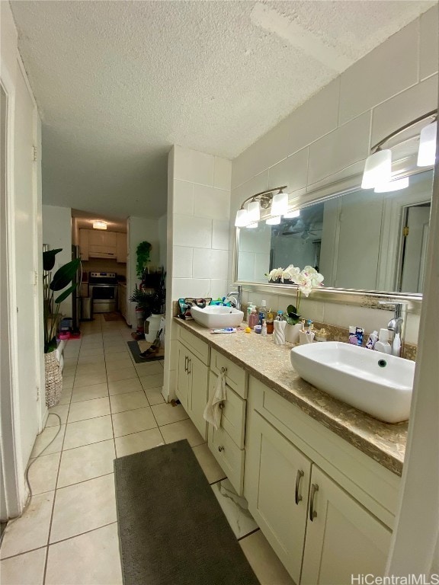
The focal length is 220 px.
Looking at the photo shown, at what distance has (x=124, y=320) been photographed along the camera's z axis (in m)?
5.31

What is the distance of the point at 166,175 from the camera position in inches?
103

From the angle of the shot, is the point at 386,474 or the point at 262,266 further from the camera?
the point at 262,266

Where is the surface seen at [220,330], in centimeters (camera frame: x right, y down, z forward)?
(1, 26, 153)

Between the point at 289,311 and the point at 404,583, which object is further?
the point at 289,311

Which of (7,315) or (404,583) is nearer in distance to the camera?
(404,583)

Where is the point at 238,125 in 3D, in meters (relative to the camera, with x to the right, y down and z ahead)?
(0.14, -1.25, 1.66)

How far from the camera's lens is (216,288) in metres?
2.22

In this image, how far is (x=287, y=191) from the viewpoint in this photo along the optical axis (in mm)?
1563

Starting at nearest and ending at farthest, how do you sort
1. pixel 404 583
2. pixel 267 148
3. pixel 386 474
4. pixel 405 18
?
1. pixel 404 583
2. pixel 386 474
3. pixel 405 18
4. pixel 267 148

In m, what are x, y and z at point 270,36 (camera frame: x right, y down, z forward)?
(0.24, -1.19, 1.04)

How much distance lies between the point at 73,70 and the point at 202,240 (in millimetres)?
1312

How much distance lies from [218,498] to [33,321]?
1.57m

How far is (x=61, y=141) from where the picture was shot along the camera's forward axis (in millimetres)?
1962

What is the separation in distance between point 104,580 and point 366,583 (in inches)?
37.9

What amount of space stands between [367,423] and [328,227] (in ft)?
3.50

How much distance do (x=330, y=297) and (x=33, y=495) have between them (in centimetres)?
196

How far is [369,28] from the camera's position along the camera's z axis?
984 mm

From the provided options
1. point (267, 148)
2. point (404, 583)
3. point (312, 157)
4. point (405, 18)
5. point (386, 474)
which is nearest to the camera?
point (404, 583)

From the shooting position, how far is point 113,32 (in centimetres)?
104

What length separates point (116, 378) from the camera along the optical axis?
2543 millimetres

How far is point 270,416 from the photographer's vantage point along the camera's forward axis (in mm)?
905

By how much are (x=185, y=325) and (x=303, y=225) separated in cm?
112
